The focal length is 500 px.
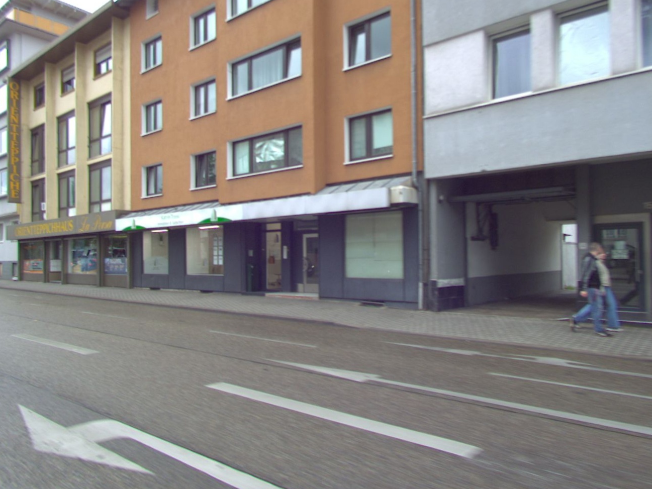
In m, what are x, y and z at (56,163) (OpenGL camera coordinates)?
(-15.63, 4.59, -28.22)

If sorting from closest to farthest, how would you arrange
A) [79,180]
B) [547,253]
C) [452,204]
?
[452,204]
[547,253]
[79,180]

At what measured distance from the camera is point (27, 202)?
30.6m

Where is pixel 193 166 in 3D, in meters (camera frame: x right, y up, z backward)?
(-5.34, 3.07, -19.91)

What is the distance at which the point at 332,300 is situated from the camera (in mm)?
15342

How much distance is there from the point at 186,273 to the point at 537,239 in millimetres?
13899

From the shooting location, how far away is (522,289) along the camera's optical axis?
1831cm

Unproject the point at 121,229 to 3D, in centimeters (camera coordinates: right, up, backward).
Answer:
(-887, 61, -2132)

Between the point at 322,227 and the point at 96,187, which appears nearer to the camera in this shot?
the point at 322,227

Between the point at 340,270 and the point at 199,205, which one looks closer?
the point at 340,270

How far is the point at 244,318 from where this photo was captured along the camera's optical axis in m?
13.6

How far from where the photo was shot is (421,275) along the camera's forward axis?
44.5 feet

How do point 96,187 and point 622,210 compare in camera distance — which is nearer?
point 622,210

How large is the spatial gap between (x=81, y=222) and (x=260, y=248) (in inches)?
446

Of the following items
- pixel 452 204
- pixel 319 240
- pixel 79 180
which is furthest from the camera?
pixel 79 180

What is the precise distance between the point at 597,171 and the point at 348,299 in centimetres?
721

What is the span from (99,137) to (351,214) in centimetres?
1797

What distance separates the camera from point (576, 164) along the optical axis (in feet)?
42.1

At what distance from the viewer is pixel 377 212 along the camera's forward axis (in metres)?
14.5

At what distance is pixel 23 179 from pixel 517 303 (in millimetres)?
29410

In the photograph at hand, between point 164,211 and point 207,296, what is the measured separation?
14.7 feet

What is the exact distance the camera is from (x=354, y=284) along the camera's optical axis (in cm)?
1491

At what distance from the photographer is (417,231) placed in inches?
535
